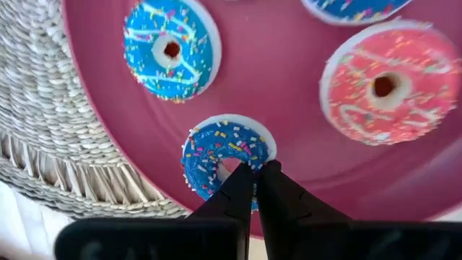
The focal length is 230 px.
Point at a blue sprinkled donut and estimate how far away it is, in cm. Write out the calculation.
Location: (216, 153)
Endpoints: (184, 172), (263, 126)
Size in pixels = sqrt((263 - 184)^2 + (172 - 126)^2) = 91 px
Actual size ≈ 4.3 cm
Distance from the camera = focal length * actual size / size in pixels = 230 * 4.3 / 91 = 10.9 cm
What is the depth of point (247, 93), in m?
0.117
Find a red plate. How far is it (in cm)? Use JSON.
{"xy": [289, 108], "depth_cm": 11.4}
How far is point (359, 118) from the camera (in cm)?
9.1
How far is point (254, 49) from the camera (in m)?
0.109
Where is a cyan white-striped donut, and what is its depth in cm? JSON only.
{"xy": [172, 49], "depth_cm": 11.4}
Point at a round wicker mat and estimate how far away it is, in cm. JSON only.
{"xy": [50, 144], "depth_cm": 17.6}
